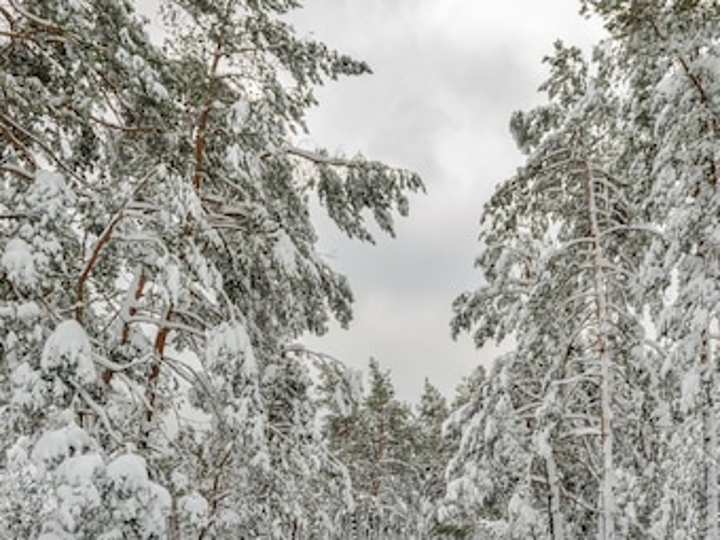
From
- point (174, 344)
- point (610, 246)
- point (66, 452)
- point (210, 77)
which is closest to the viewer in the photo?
point (66, 452)

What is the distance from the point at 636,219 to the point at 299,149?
775 centimetres

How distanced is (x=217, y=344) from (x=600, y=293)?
27.3ft

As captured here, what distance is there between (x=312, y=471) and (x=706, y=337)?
751cm

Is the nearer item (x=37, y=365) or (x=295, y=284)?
(x=37, y=365)

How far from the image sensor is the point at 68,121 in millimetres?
10098

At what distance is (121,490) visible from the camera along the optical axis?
844 centimetres

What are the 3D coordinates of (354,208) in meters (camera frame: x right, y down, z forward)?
(-0.06, -1.12, 12.65)

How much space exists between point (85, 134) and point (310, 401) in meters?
6.10

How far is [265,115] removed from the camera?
1044 cm

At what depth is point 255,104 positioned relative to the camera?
1049cm

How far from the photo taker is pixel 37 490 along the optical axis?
886cm

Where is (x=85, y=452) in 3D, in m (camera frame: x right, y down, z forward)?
(-3.24, 2.18, 8.64)

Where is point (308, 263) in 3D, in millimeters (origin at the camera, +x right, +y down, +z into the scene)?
(-860, -108, 12122)

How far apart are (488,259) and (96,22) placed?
13.0 meters

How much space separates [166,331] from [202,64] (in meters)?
4.41

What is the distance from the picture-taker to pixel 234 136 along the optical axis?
1045 cm

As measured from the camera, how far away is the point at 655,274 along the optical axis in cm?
1096

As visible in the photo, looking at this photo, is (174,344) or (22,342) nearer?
(22,342)

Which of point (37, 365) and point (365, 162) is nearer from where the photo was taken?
point (37, 365)

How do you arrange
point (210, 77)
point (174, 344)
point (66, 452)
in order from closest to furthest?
point (66, 452) < point (210, 77) < point (174, 344)

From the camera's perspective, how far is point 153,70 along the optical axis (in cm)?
945

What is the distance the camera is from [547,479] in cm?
1955
